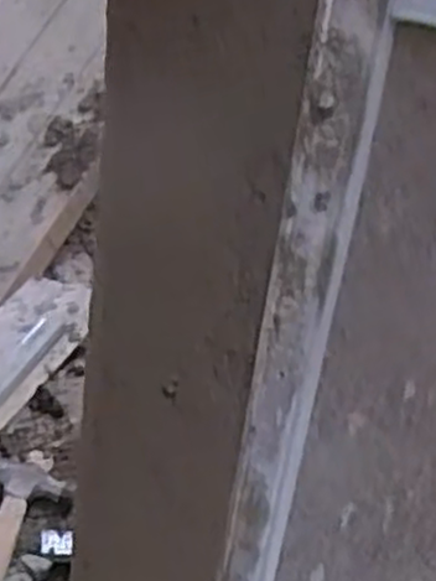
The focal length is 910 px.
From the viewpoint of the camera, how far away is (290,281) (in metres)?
0.43

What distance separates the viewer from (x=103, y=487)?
556mm

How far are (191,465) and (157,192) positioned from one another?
168 mm

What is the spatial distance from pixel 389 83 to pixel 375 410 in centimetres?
15.7

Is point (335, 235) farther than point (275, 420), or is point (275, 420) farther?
point (275, 420)

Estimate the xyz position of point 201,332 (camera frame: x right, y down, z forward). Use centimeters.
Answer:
(-0.9, 2.2, 47.2)

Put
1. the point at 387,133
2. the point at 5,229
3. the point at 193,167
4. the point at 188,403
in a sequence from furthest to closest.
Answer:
the point at 5,229 → the point at 188,403 → the point at 193,167 → the point at 387,133

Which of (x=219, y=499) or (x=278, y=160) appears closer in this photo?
(x=278, y=160)

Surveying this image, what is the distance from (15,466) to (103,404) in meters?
0.48

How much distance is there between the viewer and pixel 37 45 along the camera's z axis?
4.709 ft

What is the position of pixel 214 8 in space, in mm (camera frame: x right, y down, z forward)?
(-2, -124, 408)

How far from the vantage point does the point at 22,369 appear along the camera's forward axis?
3.600 ft

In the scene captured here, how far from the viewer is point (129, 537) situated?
0.56 meters

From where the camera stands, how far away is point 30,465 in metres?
0.98

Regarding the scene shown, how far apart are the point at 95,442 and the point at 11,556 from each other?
0.40 metres

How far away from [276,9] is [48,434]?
0.72 meters

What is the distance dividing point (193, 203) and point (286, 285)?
0.06 metres

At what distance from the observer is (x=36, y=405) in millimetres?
1057

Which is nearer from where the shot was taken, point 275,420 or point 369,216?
point 369,216

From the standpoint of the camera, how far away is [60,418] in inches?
40.94

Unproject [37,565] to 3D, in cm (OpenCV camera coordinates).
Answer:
(-18.2, 27.9, 89.4)

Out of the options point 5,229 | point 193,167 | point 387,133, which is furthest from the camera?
point 5,229

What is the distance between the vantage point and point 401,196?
41.1 cm
